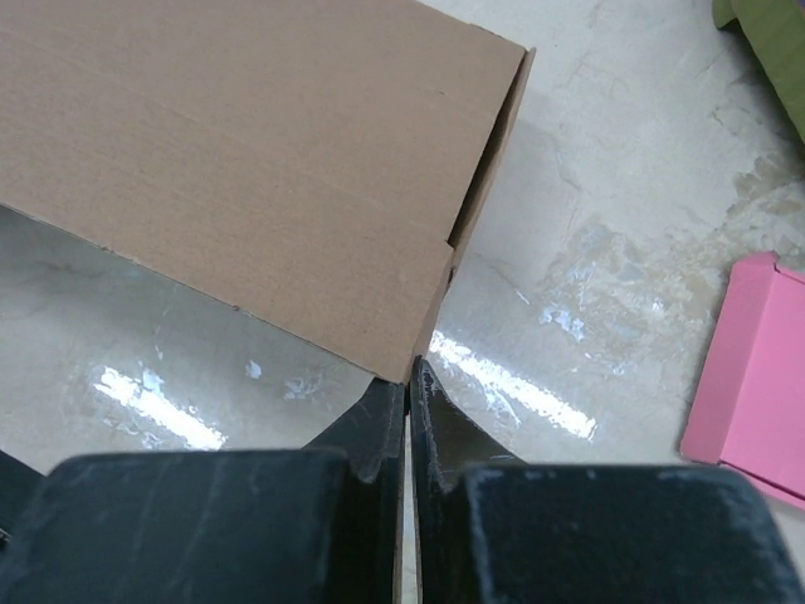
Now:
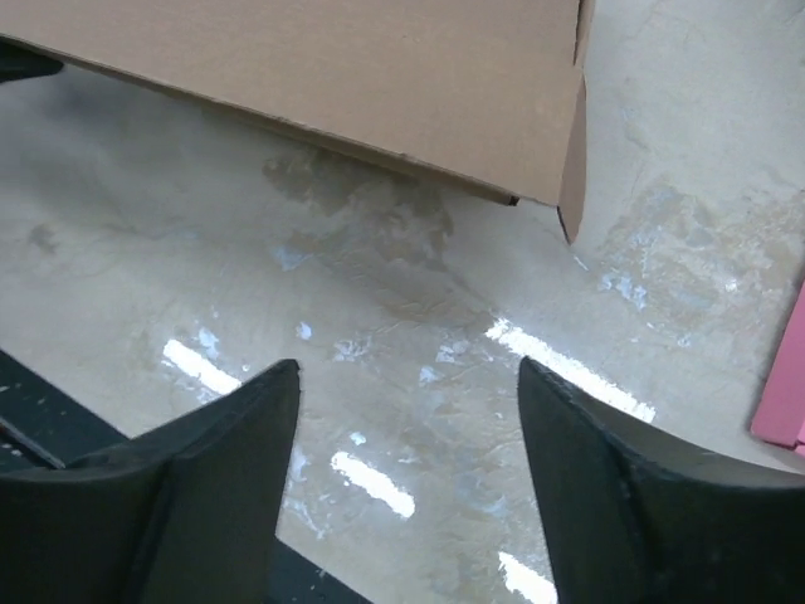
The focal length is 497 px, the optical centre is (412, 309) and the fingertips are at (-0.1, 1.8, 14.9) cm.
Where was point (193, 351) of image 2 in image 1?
[136, 394]
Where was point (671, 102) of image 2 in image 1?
[600, 146]
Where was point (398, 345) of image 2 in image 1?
[349, 381]
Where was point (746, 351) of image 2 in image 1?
[673, 378]
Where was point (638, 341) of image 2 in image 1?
[577, 371]
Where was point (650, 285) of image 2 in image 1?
[587, 317]
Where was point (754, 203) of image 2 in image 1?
[675, 240]
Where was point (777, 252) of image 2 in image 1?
[697, 285]
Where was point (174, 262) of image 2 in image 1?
[114, 302]
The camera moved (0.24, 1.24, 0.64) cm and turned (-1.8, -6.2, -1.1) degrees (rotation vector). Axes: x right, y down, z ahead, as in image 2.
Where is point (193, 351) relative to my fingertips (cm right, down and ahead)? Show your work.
Match in image 1: (136, 394)
Lens distortion: small
With the camera's turn undone = (136, 394) rotated by (1.8, 6.2, 1.1) degrees = (202, 370)
Shift in y = 370 − 351 = 19 px
Pixels from centre = 370 − 309 = 61 px
Depth = (focal length × move down − pixels from centre × move ahead) ÷ shift = (497 × 1.24 − 61 × 0.64) ÷ 19 = (616.28 − 39.04) ÷ 19 = 577.24 ÷ 19 = 30.4 cm
Right of the camera = (x − centre x) × depth ÷ focal length = (193 − 412) × 30.4 ÷ 497 = -13.4 cm
Down from the camera = (y − centre y) × depth ÷ focal length = (351 − 309) × 30.4 ÷ 497 = 2.6 cm
From the fingertips = (right, down, depth) − fingertips = (-13.4, 2.6, 30.4) − (-0.1, 1.8, 14.9) = (-13.3, 0.8, 15.5) cm
Would the fingertips close on that exact spot? no
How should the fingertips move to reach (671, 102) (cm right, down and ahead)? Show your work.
Match in image 1: (600, 146)
Lens distortion: small, but the parallax is too slight for a reliable depth
Estimated depth ≈ 30.4 cm
Right of the camera ≈ 16.1 cm
Down from the camera ≈ -12.9 cm
From the fingertips = (right, down, depth) − fingertips = (16.1, -12.9, 30.4) − (-0.1, 1.8, 14.9) = (16.2, -14.7, 15.5) cm
Would the fingertips close on that exact spot? no
